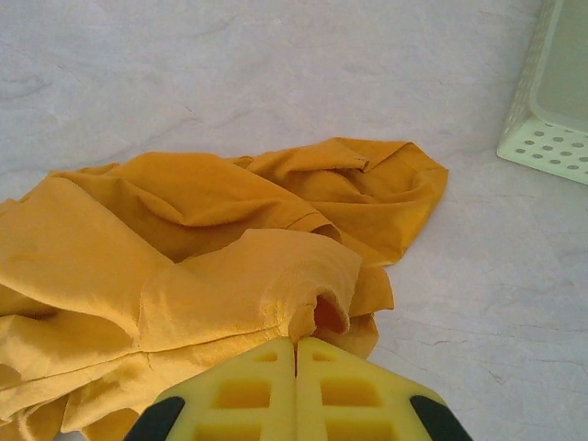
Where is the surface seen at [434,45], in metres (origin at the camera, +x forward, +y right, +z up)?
(0.397, 0.160, 0.196)

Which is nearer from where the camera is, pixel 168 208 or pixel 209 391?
pixel 209 391

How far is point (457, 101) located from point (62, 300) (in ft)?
1.288

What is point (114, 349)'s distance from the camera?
0.237 metres

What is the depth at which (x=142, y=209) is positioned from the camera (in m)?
0.331

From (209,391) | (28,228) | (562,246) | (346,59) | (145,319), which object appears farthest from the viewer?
(346,59)

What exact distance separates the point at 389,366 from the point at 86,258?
24.8 centimetres

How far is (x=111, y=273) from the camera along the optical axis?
0.777 feet

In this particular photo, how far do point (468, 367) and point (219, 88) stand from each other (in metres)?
0.372

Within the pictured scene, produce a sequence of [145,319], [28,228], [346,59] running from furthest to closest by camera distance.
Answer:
[346,59]
[28,228]
[145,319]

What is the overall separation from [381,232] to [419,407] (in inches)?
10.65

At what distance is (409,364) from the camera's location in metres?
0.298

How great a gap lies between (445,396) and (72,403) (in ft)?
0.967

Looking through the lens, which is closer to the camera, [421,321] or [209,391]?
[209,391]

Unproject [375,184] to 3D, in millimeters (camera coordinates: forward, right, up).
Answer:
(339, 80, 35)

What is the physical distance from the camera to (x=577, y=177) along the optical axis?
32.2 cm

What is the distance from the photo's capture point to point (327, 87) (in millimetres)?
394

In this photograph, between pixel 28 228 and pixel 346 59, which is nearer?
pixel 28 228

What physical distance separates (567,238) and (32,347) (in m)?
0.441

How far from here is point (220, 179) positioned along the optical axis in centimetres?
33.3

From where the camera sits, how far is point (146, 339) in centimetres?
20.6

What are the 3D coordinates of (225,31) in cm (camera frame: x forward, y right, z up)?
(43.6, -7.8, 23.1)

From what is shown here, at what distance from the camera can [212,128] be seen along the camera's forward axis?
393mm
